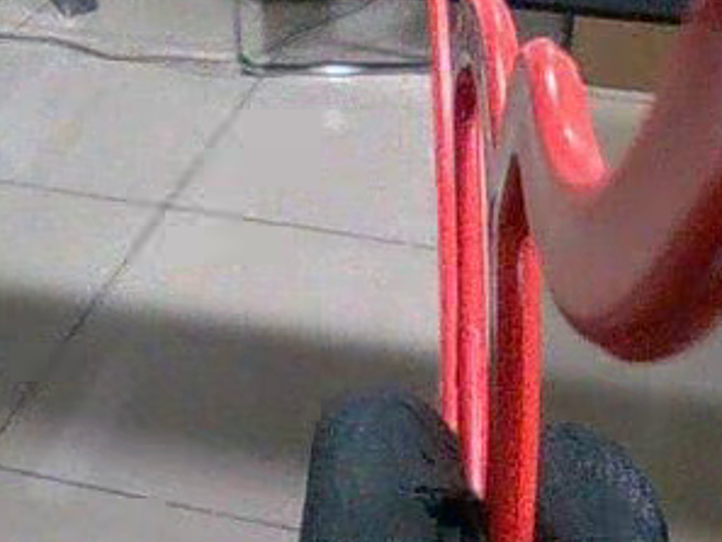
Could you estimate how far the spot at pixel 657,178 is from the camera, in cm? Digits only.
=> 5.7
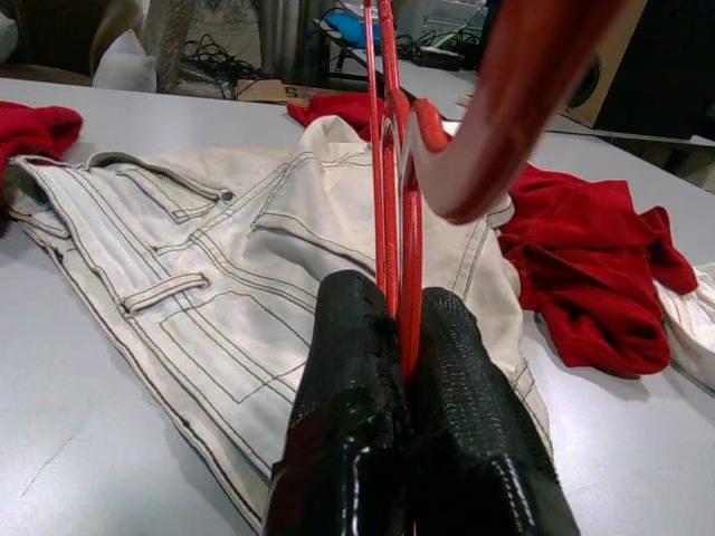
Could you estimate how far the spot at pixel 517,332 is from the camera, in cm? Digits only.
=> 22.1
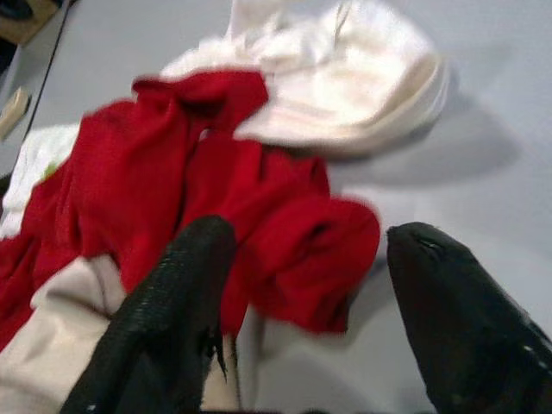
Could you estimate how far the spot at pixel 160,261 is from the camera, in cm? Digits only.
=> 7.4
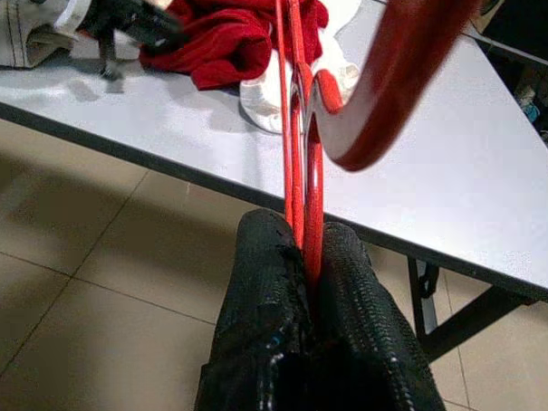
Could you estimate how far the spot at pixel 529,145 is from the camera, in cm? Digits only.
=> 49.7
